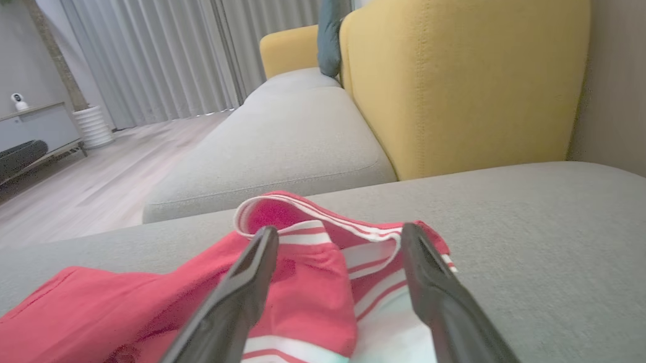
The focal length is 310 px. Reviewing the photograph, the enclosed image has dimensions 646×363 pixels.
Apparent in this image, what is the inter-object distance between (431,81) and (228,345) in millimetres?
526

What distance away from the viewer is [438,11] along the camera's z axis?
475mm

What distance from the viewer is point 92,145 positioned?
309.9 cm

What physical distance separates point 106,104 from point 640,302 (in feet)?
15.322

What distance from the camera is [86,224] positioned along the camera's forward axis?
1.461 meters

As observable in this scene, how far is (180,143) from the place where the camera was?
8.700 ft

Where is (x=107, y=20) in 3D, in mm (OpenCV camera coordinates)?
(-2322, -1743, 3462)

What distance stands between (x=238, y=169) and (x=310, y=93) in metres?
0.819

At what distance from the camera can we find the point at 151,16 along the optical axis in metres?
3.453

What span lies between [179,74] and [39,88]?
128.8cm

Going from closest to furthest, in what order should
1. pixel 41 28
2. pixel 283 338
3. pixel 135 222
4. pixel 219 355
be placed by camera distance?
1. pixel 219 355
2. pixel 283 338
3. pixel 135 222
4. pixel 41 28

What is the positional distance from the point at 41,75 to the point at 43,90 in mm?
151

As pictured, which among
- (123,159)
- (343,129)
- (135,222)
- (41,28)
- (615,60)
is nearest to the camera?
(615,60)

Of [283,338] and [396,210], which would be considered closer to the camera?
[283,338]

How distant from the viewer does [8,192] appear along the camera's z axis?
7.317 feet

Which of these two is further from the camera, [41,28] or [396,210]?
[41,28]

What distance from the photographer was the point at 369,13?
86.7cm

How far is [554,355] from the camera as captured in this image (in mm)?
176

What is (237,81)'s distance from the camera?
3.703 m

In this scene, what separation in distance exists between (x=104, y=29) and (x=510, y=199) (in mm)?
4420

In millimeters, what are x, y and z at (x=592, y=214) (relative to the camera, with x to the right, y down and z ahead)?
(280, 33, 297)

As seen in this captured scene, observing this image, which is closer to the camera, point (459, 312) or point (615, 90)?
point (459, 312)

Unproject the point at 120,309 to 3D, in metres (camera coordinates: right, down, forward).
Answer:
(-0.130, 0.082, 0.191)
